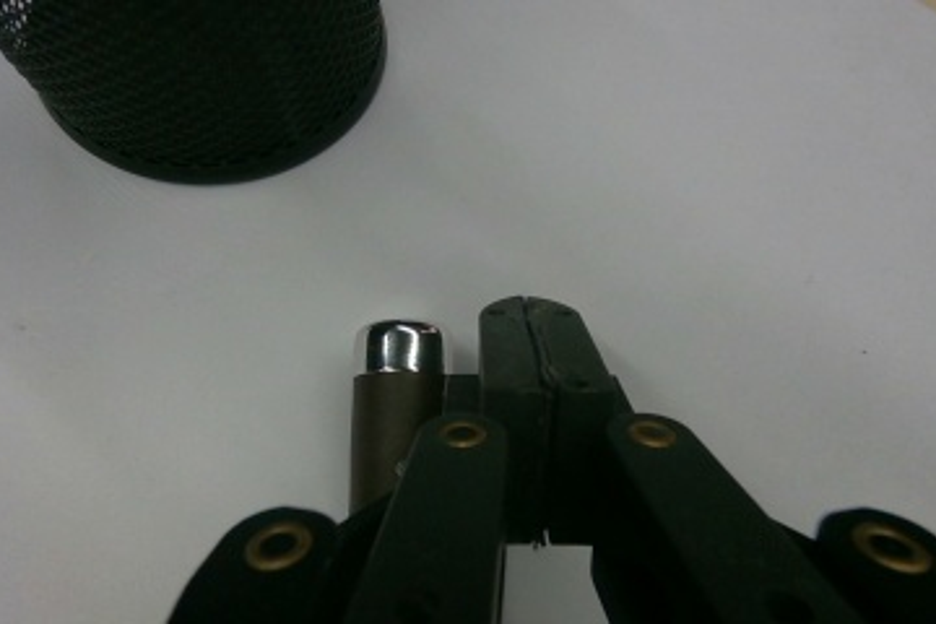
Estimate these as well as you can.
Question: Estimate the actual length of the shiny metal cap. Use inches. Digits only.
Answer: 0.6

Question: From where this photo was taken, how far away is the shiny metal cap? Use inches. Digits only.
Answer: 3.8

